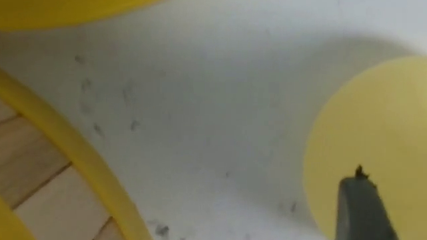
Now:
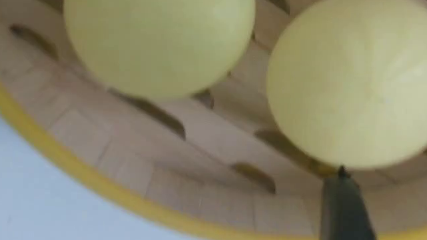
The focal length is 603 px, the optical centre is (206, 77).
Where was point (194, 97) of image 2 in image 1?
out of view
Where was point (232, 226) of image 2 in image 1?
out of view
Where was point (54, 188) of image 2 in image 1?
out of view
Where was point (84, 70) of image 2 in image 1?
out of view
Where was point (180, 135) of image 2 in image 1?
out of view
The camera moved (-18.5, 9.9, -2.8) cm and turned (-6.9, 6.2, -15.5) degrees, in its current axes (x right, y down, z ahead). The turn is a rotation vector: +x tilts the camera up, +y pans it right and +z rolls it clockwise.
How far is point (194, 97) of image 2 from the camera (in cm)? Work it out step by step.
In image 1: out of view, so can't triangulate
Estimated depth ≈ 20.7 cm
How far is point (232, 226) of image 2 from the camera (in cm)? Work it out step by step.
In image 1: out of view, so can't triangulate
Estimated depth ≈ 18.5 cm
